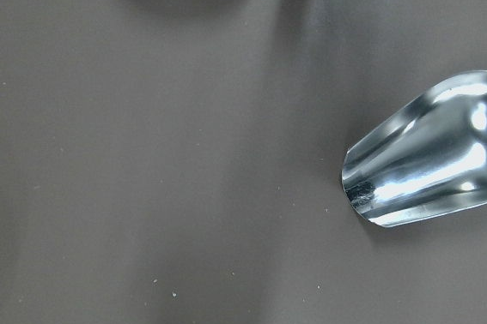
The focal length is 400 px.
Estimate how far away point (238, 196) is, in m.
0.329
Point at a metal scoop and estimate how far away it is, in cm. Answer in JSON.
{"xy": [465, 146], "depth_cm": 30.3}
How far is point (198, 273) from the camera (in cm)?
32.5
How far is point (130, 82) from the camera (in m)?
0.340
